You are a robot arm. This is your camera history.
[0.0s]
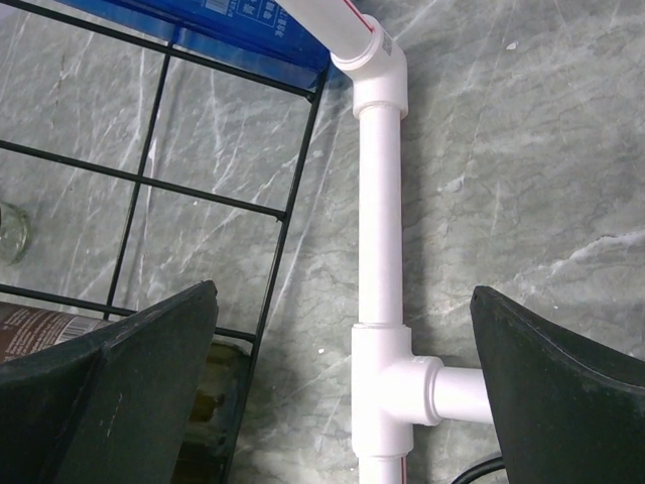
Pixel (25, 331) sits 25.6 centimeters from the camera.
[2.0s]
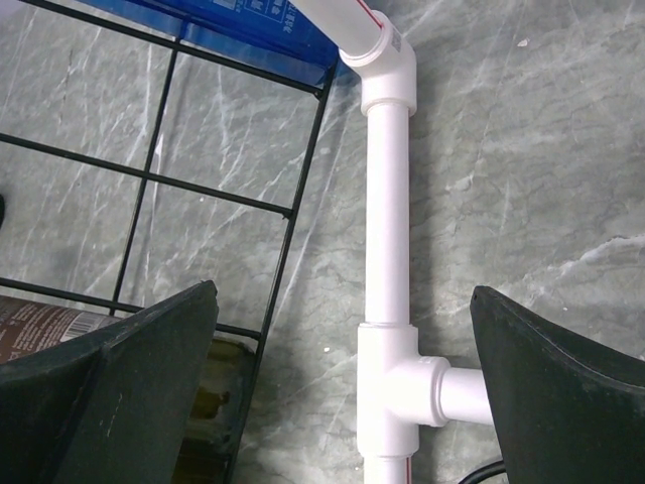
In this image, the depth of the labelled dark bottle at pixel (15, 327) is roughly 25.3 centimeters.
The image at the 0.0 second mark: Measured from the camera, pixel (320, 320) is 29.3 centimeters away.
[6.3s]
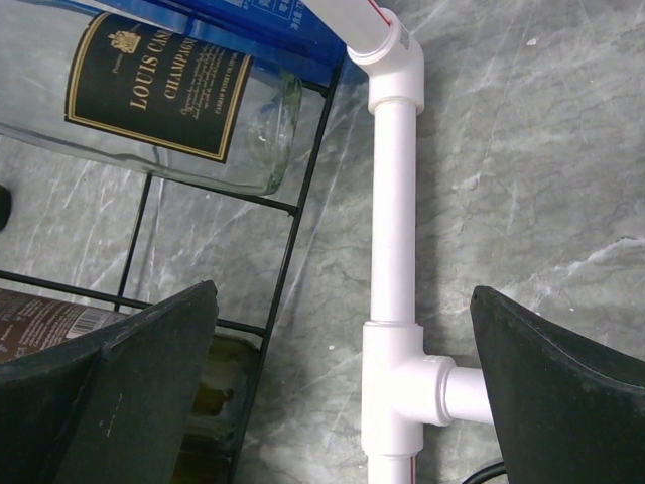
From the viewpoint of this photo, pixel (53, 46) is 23.9 centimeters away.
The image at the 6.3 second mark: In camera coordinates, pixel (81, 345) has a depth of 9.4 centimeters.
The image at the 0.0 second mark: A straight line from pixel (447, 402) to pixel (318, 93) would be 21.2 centimeters long.
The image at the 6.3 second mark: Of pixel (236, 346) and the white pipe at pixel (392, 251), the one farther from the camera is pixel (236, 346).
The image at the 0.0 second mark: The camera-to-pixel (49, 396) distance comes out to 7.0 centimeters.
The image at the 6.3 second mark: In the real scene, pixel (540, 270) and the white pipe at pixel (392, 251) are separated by 7.8 centimeters, point to point.
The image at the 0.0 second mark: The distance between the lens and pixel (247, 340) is 30.5 centimeters.
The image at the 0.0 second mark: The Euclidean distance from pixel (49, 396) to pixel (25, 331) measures 22.4 centimeters.
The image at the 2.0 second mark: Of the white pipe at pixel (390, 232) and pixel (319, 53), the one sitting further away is pixel (319, 53).
